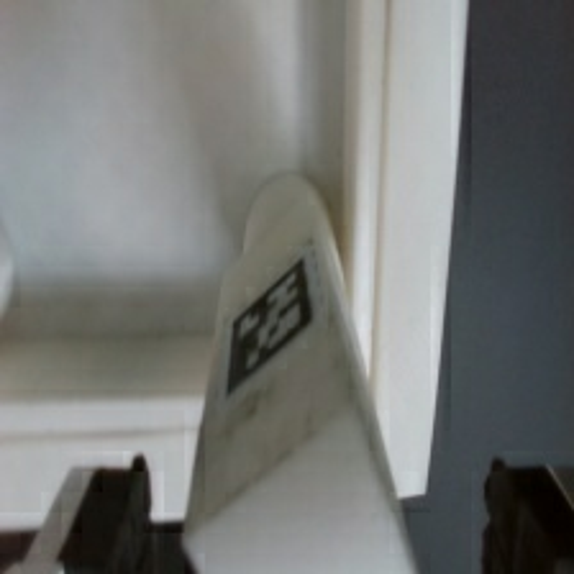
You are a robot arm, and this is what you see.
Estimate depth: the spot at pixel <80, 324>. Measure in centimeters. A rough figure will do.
around 15 centimeters
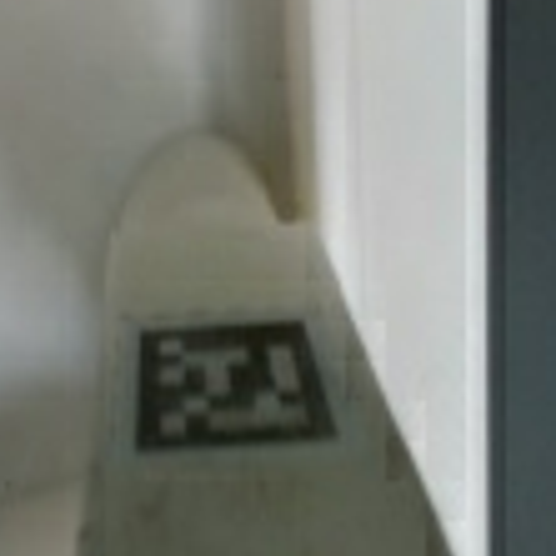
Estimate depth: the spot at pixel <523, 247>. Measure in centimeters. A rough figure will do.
around 17 centimeters
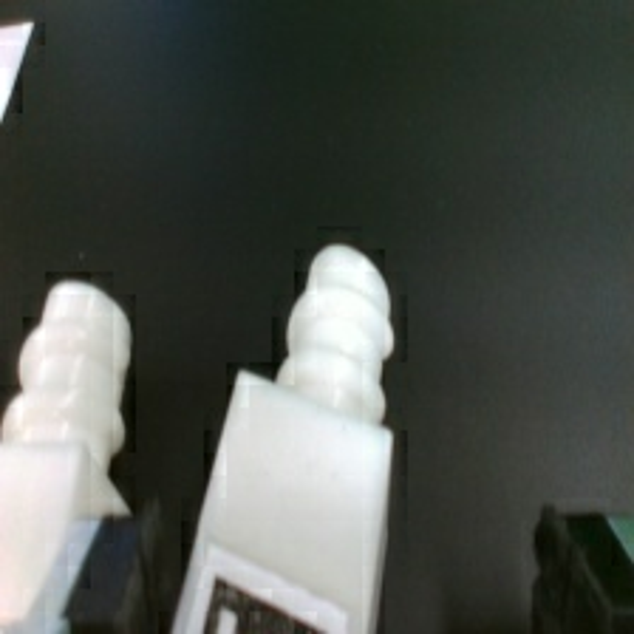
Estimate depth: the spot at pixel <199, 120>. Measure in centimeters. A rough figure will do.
around 15 centimeters
